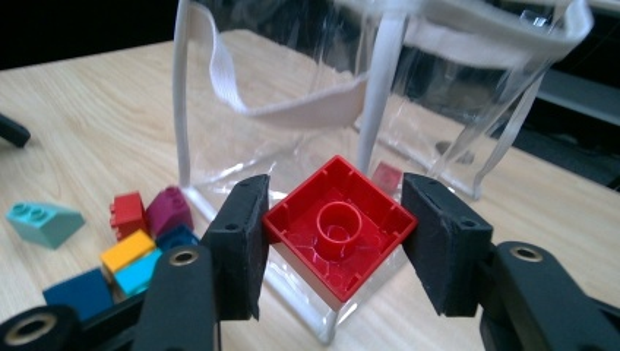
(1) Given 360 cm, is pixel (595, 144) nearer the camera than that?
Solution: Yes
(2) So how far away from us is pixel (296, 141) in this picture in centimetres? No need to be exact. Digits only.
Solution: 40
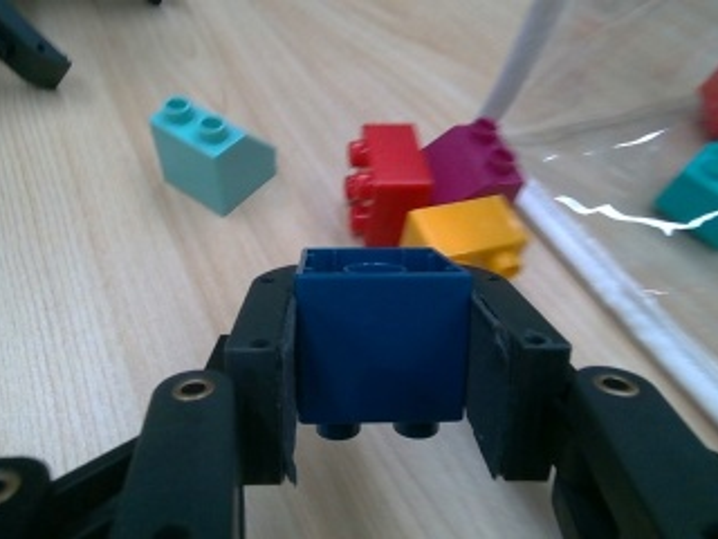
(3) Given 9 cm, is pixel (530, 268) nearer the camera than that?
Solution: No
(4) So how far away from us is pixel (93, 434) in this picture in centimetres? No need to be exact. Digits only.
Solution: 13
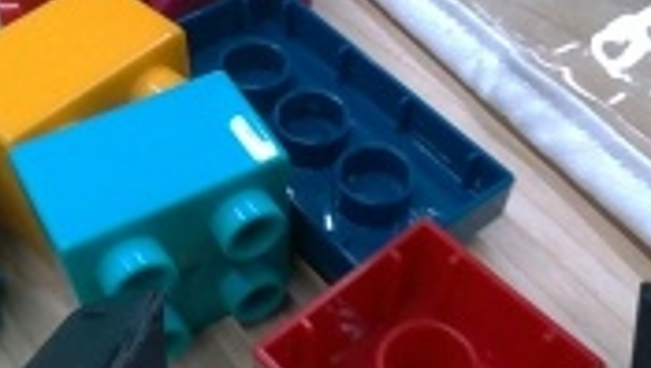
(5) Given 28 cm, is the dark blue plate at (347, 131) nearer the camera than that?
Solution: Yes
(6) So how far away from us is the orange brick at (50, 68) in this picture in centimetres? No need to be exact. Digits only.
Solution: 12
